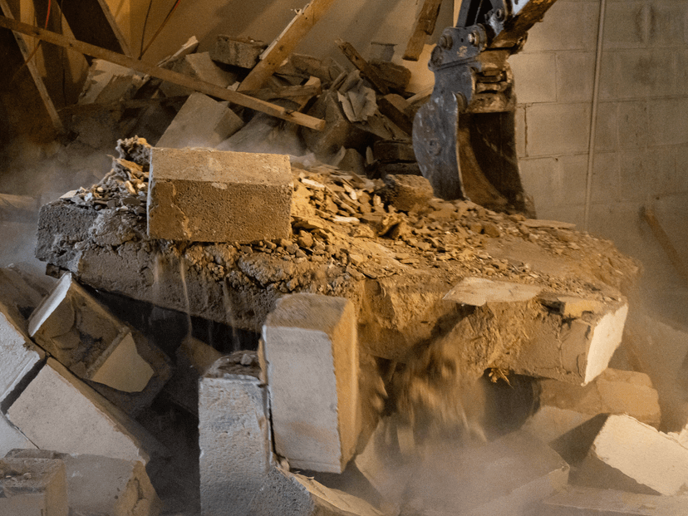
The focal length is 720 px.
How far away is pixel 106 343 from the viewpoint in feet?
10.5

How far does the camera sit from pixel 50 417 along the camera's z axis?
118 inches

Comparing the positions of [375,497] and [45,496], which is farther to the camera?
[375,497]

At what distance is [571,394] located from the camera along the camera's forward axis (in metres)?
3.50

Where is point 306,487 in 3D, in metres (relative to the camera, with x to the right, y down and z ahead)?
(-0.13, 0.80, 2.50)

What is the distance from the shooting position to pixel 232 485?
8.92 ft

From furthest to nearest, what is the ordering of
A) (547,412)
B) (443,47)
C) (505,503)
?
(443,47) → (547,412) → (505,503)

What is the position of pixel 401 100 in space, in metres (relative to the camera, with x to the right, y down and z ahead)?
(0.52, -1.42, 6.46)

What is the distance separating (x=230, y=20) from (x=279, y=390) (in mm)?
6283

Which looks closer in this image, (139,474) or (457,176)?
(139,474)

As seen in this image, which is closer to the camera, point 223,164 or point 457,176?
point 223,164

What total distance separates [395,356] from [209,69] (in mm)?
4350

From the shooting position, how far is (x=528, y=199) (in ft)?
15.4

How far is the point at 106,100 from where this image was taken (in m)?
6.87

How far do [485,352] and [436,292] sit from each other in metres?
0.33

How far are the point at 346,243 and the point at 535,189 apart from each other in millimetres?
3155

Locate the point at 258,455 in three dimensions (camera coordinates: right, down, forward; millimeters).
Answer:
(-318, 731, 2653)

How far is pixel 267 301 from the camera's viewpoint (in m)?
3.17

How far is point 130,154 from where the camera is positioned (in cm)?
387

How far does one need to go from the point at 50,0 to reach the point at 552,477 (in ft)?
20.9

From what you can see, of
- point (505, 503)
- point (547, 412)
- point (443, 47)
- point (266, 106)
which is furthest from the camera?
point (266, 106)

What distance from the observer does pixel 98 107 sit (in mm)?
6609

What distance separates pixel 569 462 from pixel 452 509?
0.75 meters
